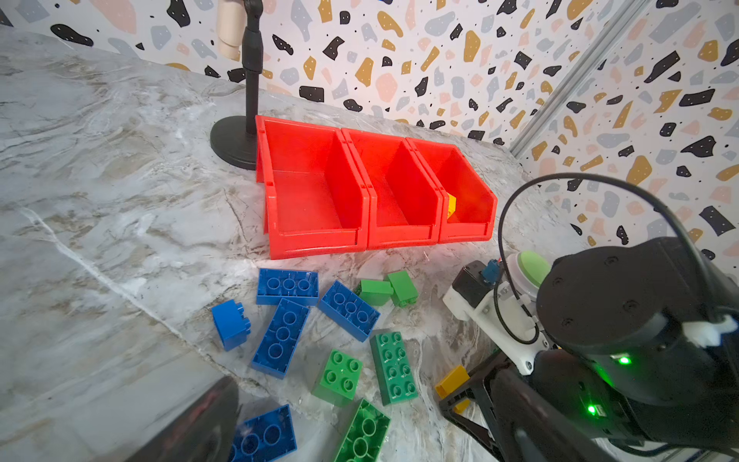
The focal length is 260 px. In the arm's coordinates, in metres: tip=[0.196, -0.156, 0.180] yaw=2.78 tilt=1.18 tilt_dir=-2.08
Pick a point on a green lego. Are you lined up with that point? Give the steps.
Green lego: at (363, 440)
Spot straight below the gripper: (296, 438)
Gap right in the image: about 0.057 m
Gap up in the image: about -0.001 m
Image right, in the arm's axes = (cos(yaw), sin(yaw)) = (cos(2.78), sin(2.78)) = (-0.935, 0.354)
Image up, in the arm's axes = (-sin(yaw), cos(yaw)) = (-0.354, -0.935)
Move = gap right * image right + gap up * image up = 0.057 * (-0.935, 0.354) + (-0.001) * (-0.354, -0.935) = (-0.053, 0.021) m
New position = tip + move = (0.196, -0.156) + (-0.053, 0.021) = (0.143, -0.135) m
Length of the move = sqrt((-0.053)^2 + 0.021^2) = 0.057 m
Lined up (within 0.02 m)? 0.057 >= 0.02, so no
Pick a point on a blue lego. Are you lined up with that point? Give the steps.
Blue lego: at (342, 305)
Spot straight below the gripper: (296, 438)
Gap right in the image: about 0.036 m
Gap up in the image: about 0.119 m
Image right, in the arm's axes = (cos(yaw), sin(yaw)) = (cos(2.78), sin(2.78)) = (-0.935, 0.354)
Image up, in the arm's axes = (-sin(yaw), cos(yaw)) = (-0.354, -0.935)
Move = gap right * image right + gap up * image up = 0.036 * (-0.935, 0.354) + 0.119 * (-0.354, -0.935) = (-0.076, -0.099) m
New position = tip + move = (0.196, -0.156) + (-0.076, -0.099) = (0.120, -0.255) m
Length of the move = sqrt((-0.076)^2 + (-0.099)^2) = 0.125 m
Lined up (within 0.02 m)? 0.125 >= 0.02, so no
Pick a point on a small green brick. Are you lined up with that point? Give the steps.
Small green brick: at (396, 382)
Spot straight below the gripper: (296, 438)
Gap right in the image: about 0.094 m
Gap up in the image: about 0.045 m
Image right, in the arm's axes = (cos(yaw), sin(yaw)) = (cos(2.78), sin(2.78)) = (-0.935, 0.354)
Image up, in the arm's axes = (-sin(yaw), cos(yaw)) = (-0.354, -0.935)
Move = gap right * image right + gap up * image up = 0.094 * (-0.935, 0.354) + 0.045 * (-0.354, -0.935) = (-0.104, -0.009) m
New position = tip + move = (0.196, -0.156) + (-0.104, -0.009) = (0.092, -0.165) m
Length of the move = sqrt((-0.104)^2 + (-0.009)^2) = 0.104 m
Lined up (within 0.02 m)? 0.104 >= 0.02, so no
